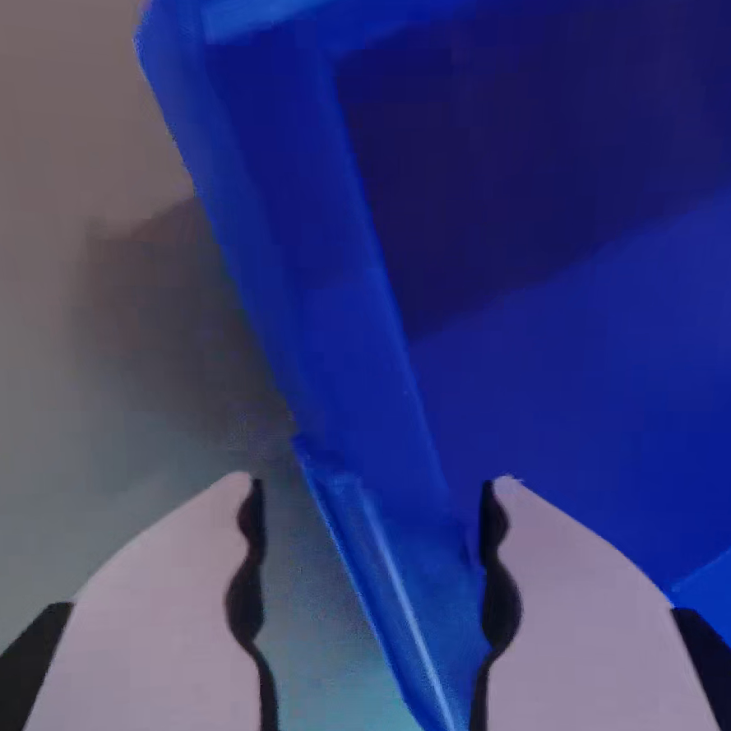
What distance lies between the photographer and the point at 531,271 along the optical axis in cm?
17.0

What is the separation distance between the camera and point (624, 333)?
0.187 meters

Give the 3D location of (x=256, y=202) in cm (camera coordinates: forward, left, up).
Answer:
(9.1, 1.3, 1.8)

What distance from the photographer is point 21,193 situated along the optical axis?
12.3 centimetres

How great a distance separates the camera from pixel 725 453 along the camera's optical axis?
0.218 metres

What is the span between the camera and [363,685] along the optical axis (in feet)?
0.581

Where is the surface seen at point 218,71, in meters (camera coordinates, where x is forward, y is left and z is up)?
(0.084, 0.016, 0.030)

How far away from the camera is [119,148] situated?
0.128m

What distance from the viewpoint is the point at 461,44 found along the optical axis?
150 mm

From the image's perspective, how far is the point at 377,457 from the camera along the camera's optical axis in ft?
0.347

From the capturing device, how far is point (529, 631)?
8.2 centimetres
